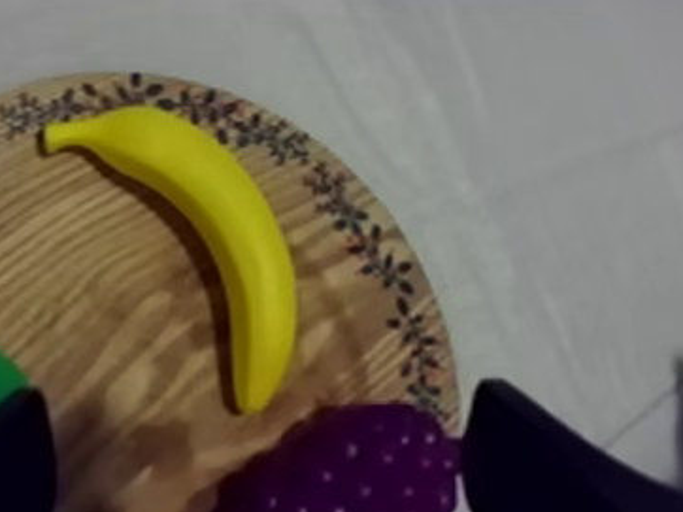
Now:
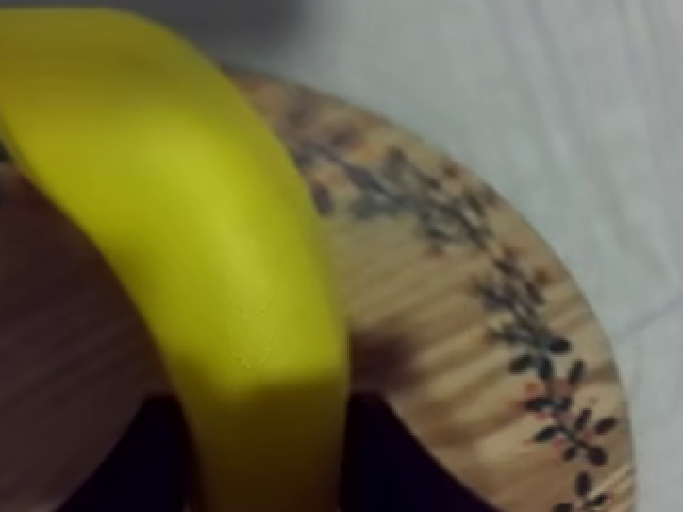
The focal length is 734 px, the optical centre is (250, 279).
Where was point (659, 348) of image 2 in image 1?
[436, 239]
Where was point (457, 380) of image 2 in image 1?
[304, 232]
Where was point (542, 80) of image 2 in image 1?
[330, 97]
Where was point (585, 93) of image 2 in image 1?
[356, 103]
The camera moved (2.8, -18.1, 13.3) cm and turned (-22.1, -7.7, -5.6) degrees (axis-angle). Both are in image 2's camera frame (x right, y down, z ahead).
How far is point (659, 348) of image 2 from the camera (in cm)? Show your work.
In image 1: (436, 239)
Lens distortion: too large to triangulate
Depth ≈ 22.0 cm
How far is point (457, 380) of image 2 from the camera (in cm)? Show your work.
In image 1: (304, 232)
Lens distortion: too large to triangulate
Depth ≈ 19.2 cm
